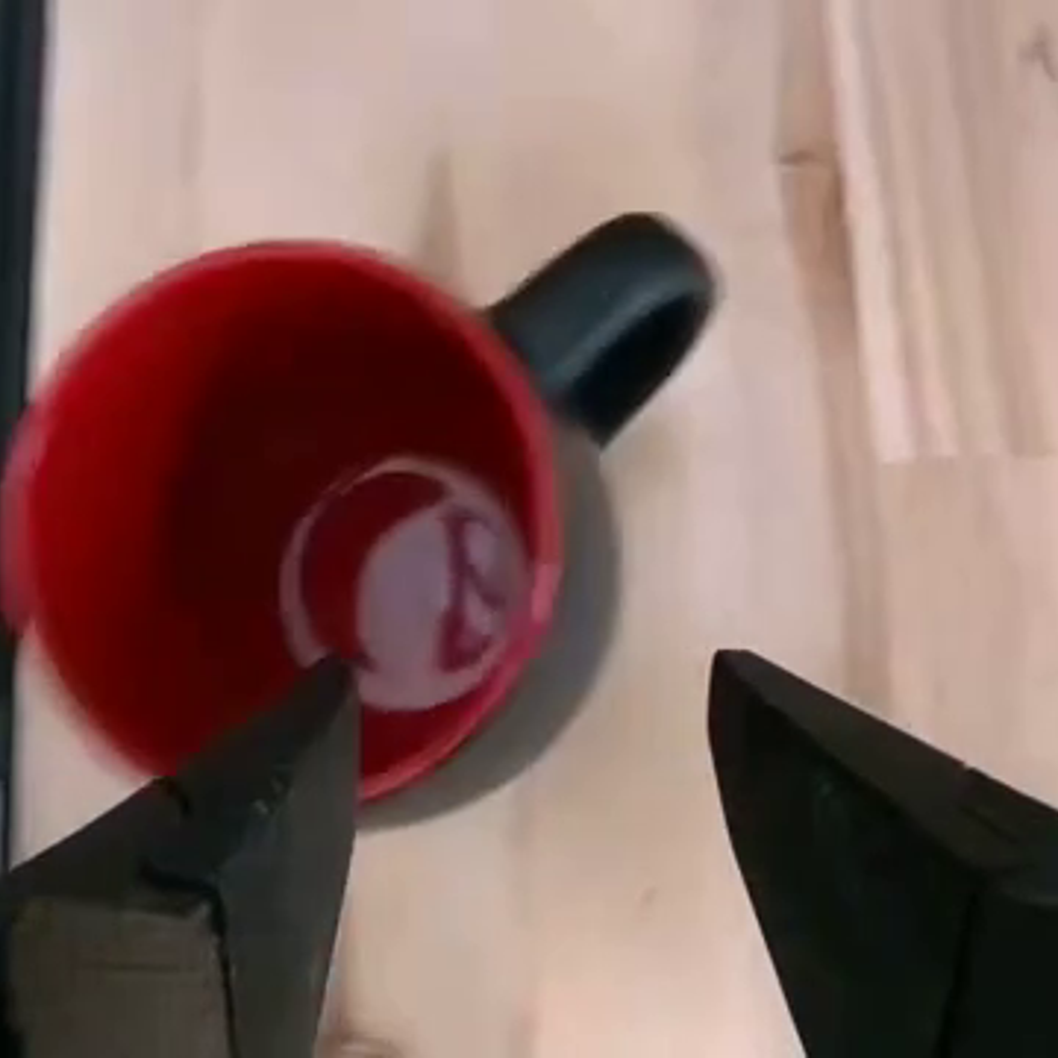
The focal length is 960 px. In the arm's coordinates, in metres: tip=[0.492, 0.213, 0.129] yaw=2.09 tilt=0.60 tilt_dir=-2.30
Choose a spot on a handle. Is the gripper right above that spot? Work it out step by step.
Handle: at (601, 318)
Where the gripper would land: (615, 715)
Error right in the image: about 0.006 m
Error up in the image: about 0.062 m
Image right, in the arm's axes = (cos(yaw), sin(yaw)) = (cos(2.09), sin(2.09)) = (-0.496, 0.868)
Image up, in the arm's axes = (-sin(yaw), cos(yaw)) = (-0.868, -0.496)
Move = error right * image right + error up * image up = 0.006 * (-0.496, 0.868) + 0.062 * (-0.868, -0.496) = (-0.057, -0.026) m
Goal = tip + move = (0.492, 0.213) + (-0.057, -0.026) = (0.435, 0.187) m
Distance to move = sqrt((-0.057)^2 + (-0.026)^2) = 0.063 m
Lined up (within 0.02 m)? 0.063 >= 0.02, so no
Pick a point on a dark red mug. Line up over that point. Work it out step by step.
Dark red mug: at (280, 501)
Where the gripper would land: (615, 715)
Error right in the image: about -0.073 m
Error up in the image: about 0.049 m
Image right, in the arm's axes = (cos(yaw), sin(yaw)) = (cos(2.09), sin(2.09)) = (-0.496, 0.868)
Image up, in the arm's axes = (-sin(yaw), cos(yaw)) = (-0.868, -0.496)
Move = error right * image right + error up * image up = -0.073 * (-0.496, 0.868) + 0.049 * (-0.868, -0.496) = (-0.006, -0.088) m
Goal = tip + move = (0.492, 0.213) + (-0.006, -0.088) = (0.486, 0.125) m
Distance to move = sqrt((-0.006)^2 + (-0.088)^2) = 0.088 m
Lined up already (within 0.02 m)? 0.088 >= 0.02, so no
